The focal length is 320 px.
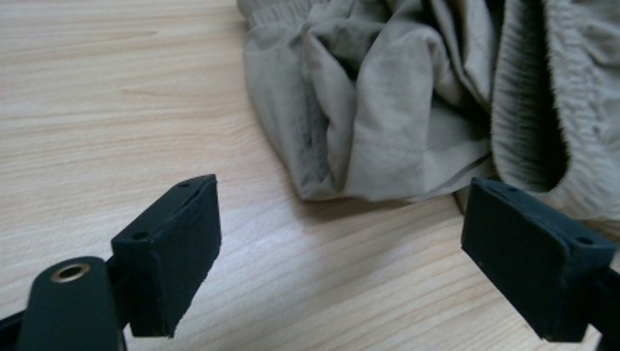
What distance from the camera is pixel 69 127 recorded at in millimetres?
164

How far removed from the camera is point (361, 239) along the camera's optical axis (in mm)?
154

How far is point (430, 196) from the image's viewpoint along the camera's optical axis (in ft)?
0.496

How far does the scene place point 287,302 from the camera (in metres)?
0.132

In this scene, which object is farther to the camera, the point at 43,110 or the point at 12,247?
the point at 43,110

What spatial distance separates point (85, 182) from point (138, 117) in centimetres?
4.5

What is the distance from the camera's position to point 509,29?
14.5 cm

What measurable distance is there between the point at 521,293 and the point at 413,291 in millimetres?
74

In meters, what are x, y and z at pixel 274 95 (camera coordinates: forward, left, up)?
(0.182, 0.021, 0.046)

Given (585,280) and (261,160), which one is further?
(261,160)

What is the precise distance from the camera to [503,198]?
8.0cm

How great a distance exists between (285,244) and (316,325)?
0.036 meters

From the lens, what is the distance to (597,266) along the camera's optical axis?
62 mm

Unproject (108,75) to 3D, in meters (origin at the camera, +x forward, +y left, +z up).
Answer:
(0.190, 0.121, 0.061)

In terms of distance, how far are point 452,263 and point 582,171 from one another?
0.068 metres

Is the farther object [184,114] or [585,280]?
[184,114]

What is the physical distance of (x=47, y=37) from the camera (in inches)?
7.88

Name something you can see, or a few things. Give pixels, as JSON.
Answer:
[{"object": "gathered elastic waistband", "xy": [554, 94]}]
